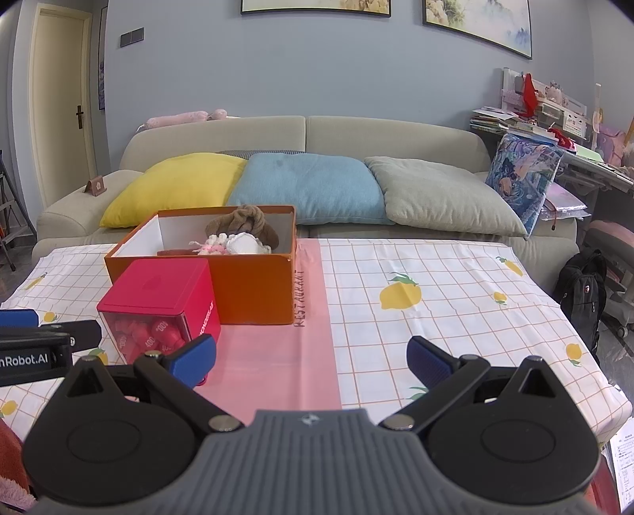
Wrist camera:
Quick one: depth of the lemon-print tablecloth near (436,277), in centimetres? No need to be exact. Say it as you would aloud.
fifty-five centimetres

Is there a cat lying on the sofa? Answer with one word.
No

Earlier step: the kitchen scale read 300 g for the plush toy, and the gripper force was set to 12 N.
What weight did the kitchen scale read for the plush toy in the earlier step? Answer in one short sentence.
The scale read 300 g.

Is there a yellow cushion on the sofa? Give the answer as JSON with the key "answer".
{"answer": "yes"}

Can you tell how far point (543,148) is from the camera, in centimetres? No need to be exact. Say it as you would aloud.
sixty-nine centimetres

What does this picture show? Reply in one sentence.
A dark gripper faces a table with a patterned cloth and two boxes on it, with a sofa and cushions behind in a living room.

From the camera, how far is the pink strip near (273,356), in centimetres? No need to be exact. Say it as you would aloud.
thirty-eight centimetres

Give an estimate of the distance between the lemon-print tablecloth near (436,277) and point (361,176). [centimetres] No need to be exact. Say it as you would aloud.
thirty-eight centimetres

